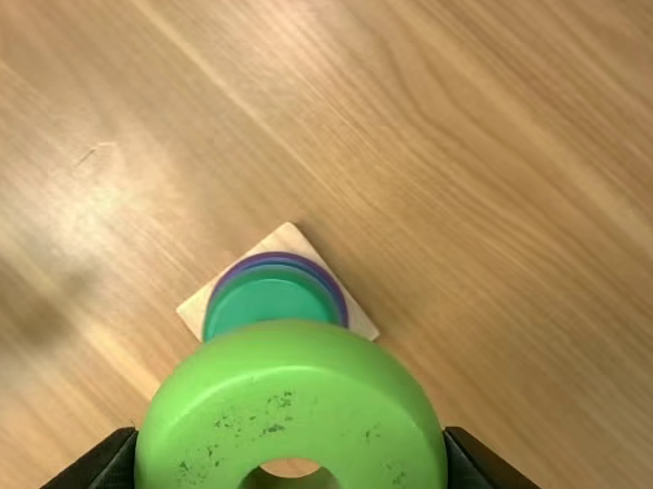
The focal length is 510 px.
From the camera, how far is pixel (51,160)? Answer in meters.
0.298 meters
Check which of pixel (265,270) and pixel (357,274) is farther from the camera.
Pixel (357,274)
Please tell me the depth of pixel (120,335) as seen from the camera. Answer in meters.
0.296 meters
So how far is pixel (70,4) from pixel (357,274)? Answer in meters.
0.240 meters
